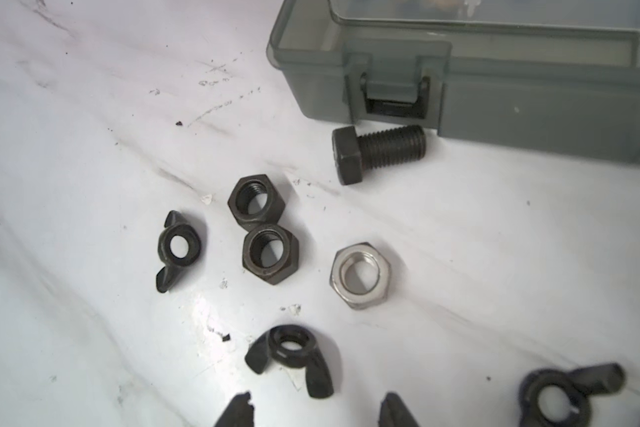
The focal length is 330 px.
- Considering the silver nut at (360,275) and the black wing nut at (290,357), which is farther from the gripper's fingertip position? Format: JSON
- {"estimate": "silver nut"}
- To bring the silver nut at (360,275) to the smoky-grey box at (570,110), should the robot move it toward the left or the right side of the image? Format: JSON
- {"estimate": "right"}
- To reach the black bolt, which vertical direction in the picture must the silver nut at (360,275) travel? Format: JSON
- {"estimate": "up"}
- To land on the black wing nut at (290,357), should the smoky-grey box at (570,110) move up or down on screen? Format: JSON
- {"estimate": "down"}
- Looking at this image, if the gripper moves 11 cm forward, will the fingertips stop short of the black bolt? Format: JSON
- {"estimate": false}
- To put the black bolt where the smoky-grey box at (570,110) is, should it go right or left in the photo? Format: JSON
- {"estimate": "right"}
